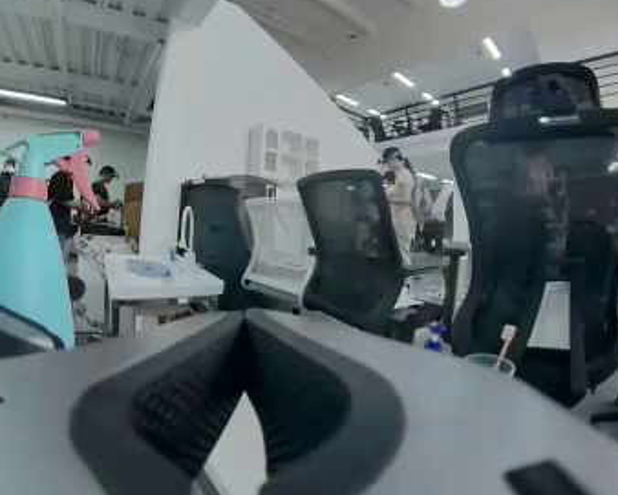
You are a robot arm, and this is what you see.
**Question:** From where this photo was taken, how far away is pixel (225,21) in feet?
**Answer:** 7.6

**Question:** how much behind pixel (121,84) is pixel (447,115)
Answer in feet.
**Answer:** 8.2

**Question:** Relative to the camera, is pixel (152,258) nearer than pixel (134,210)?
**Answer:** yes

